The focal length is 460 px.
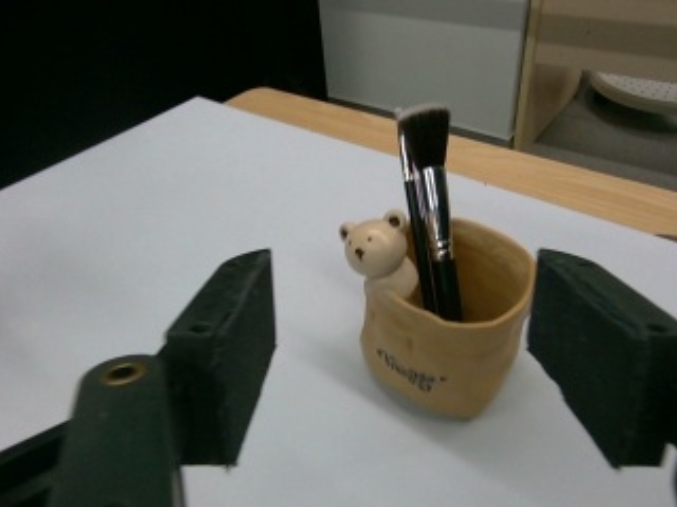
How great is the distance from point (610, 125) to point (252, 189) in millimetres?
1623

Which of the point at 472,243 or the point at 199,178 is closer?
the point at 472,243

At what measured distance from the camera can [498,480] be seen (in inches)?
8.16

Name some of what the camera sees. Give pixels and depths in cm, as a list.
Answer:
- brush (430, 212): 22.5 cm
- cup (462, 366): 19.8 cm

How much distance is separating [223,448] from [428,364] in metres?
0.145

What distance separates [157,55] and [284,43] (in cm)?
43.0

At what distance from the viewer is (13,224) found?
41.8cm

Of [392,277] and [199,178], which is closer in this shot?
[392,277]

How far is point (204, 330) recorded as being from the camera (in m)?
0.071

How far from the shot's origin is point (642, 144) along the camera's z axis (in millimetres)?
1474

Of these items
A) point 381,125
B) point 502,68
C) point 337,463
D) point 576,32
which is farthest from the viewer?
point 502,68

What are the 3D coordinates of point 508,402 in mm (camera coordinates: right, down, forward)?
(89, 78, 235)

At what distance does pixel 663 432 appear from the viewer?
0.067 m

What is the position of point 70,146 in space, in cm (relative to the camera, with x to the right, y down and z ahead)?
(-59.9, -24.0, 105.7)

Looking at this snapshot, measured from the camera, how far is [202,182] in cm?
43.8

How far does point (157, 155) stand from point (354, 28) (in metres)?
1.265

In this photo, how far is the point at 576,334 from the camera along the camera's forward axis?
80 mm

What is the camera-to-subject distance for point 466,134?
153.3 cm
